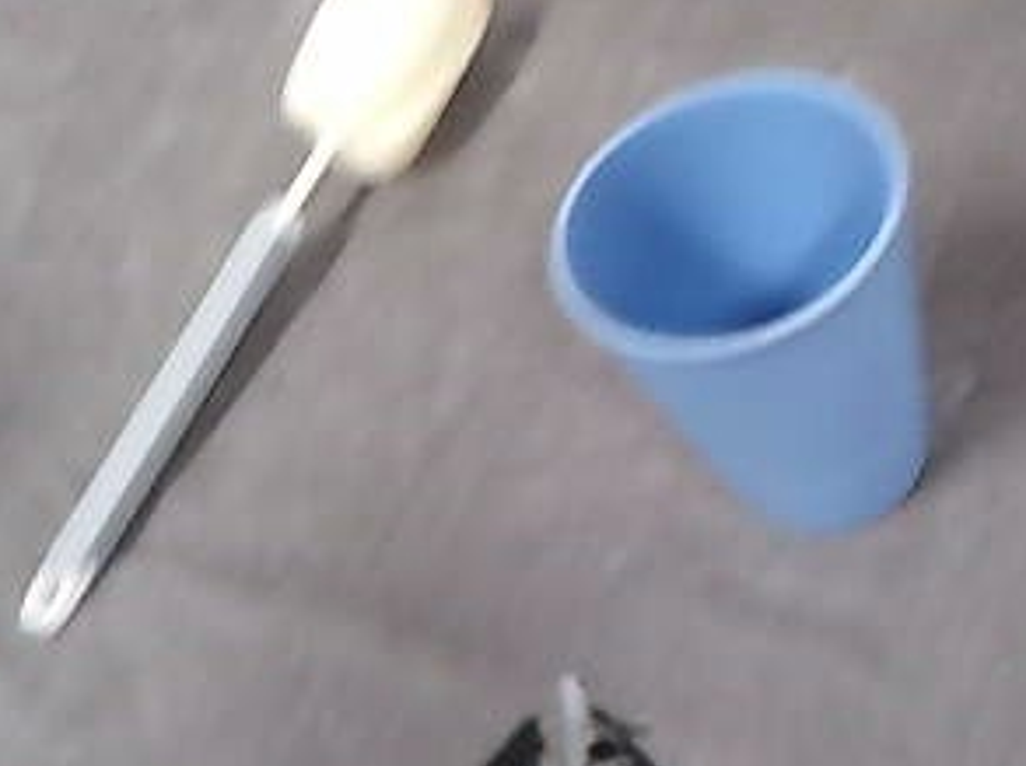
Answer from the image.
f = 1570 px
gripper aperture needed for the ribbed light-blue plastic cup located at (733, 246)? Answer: Approximately 3 inches.
